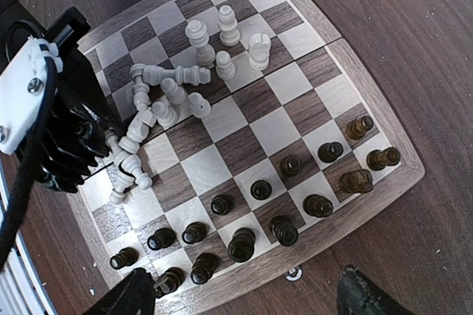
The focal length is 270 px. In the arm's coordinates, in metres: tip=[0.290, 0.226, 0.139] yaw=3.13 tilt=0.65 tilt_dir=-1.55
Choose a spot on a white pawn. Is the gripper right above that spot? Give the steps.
White pawn: at (225, 68)
Where the gripper would land: (246, 254)
Gap right in the image ≈ -0.014 m
Gap up in the image ≈ 0.132 m
Image right, in the arm's axes = (cos(yaw), sin(yaw)) = (cos(3.13), sin(3.13)) = (-1.000, 0.012)
Image up, in the arm's axes = (-sin(yaw), cos(yaw)) = (-0.012, -1.000)
Move = gap right × image right + gap up × image up = -0.014 × (-1.000, 0.012) + 0.132 × (-0.012, -1.000) = (0.012, -0.132) m
Target = tip + move = (0.290, 0.226) + (0.012, -0.132) = (0.302, 0.094) m
Length of the move = √(0.012² + (-0.132)²) = 0.133 m
Lined up (within 0.02 m)? 0.133 ≥ 0.02, so no
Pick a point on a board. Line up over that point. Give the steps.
Board: at (293, 106)
Where the gripper would land: (246, 254)
Gap right in the image ≈ 0.039 m
Gap up in the image ≈ 0.104 m
Image right, in the arm's axes = (cos(yaw), sin(yaw)) = (cos(3.13), sin(3.13)) = (-1.000, 0.012)
Image up, in the arm's axes = (-sin(yaw), cos(yaw)) = (-0.012, -1.000)
Move = gap right × image right + gap up × image up = 0.039 × (-1.000, 0.012) + 0.104 × (-0.012, -1.000) = (-0.040, -0.104) m
Target = tip + move = (0.290, 0.226) + (-0.040, -0.104) = (0.250, 0.122) m
Length of the move = √((-0.040)² + (-0.104)²) = 0.111 m
Lined up to begin with (within 0.02 m)? 0.111 ≥ 0.02, so no
